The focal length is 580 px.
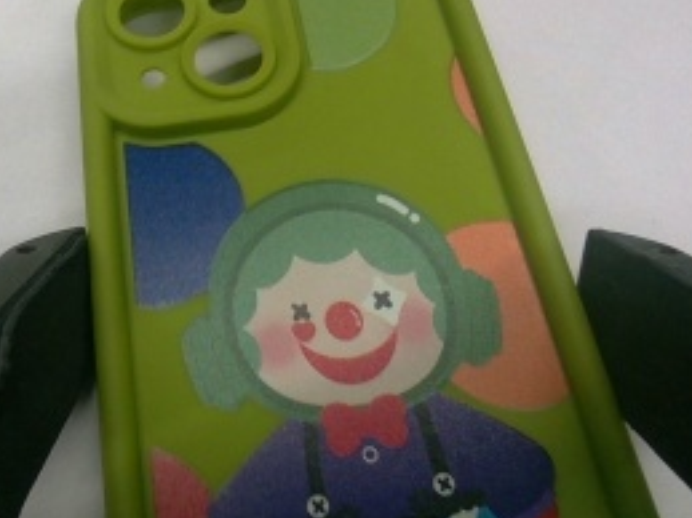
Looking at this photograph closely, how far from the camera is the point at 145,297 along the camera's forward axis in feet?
0.281

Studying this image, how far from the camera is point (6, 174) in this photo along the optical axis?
0.104 metres

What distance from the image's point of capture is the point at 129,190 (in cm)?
9.6

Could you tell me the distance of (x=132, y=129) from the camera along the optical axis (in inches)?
3.87

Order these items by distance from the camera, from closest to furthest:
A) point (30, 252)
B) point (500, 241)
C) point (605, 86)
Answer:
1. point (30, 252)
2. point (500, 241)
3. point (605, 86)

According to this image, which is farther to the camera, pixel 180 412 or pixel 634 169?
pixel 634 169

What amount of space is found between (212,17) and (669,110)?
9.3 cm

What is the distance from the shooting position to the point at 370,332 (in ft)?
0.299

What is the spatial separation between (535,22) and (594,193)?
4.1 cm

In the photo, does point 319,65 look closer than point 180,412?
No

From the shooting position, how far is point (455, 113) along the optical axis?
10.8 centimetres

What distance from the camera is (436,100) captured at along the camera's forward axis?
10.9 centimetres

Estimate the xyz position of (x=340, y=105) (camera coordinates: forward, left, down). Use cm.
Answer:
(10.6, 0.1, -2.8)

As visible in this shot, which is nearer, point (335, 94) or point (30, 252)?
point (30, 252)

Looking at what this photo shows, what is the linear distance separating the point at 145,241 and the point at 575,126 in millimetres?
87

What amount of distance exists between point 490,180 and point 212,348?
2.18 inches

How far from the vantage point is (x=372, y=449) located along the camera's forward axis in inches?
3.35

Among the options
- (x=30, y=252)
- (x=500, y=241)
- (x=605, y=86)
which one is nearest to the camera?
(x=30, y=252)

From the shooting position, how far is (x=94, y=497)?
0.087m

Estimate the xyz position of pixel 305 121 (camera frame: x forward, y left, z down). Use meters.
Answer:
(0.104, 0.008, -0.025)

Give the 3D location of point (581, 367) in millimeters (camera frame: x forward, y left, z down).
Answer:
(85, -32, 15)

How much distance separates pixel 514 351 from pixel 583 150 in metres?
0.049

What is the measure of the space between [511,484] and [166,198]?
2.73 inches
